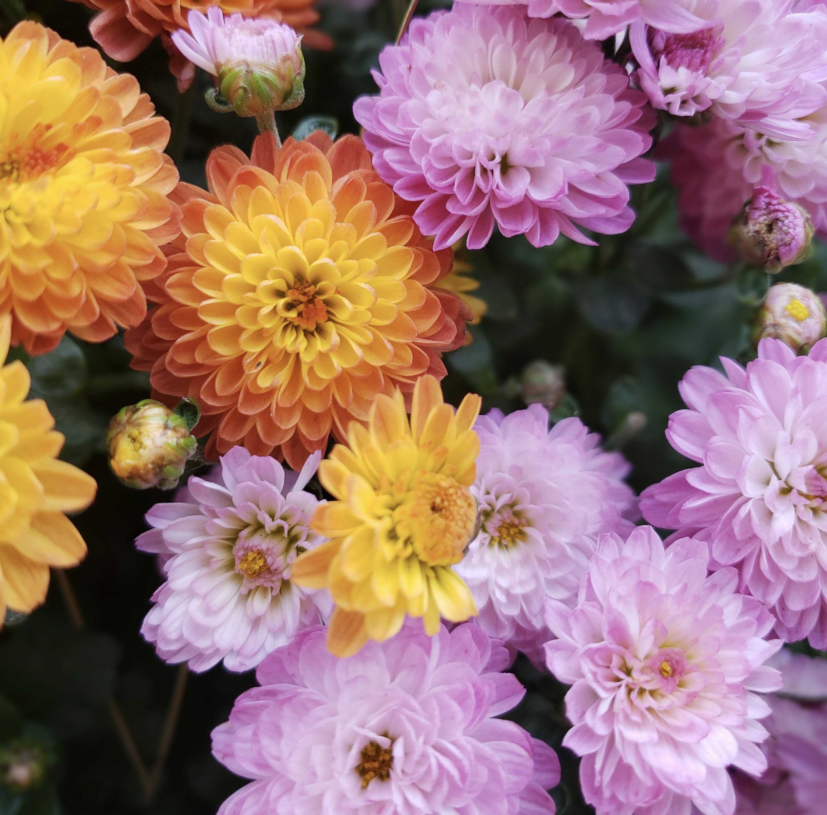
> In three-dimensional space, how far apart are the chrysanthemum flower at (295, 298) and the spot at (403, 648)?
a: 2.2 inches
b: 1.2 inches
a
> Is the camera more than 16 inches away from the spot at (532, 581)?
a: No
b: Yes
a
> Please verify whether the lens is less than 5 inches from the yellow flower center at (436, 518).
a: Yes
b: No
b
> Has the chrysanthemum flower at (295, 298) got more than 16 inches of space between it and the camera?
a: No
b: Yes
a
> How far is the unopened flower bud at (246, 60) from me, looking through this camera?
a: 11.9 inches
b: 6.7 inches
b
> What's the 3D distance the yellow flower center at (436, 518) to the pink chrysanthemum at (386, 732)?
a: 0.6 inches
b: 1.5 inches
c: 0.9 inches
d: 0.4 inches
b
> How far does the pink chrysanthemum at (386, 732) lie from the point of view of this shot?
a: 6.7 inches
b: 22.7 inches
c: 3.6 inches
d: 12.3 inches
a
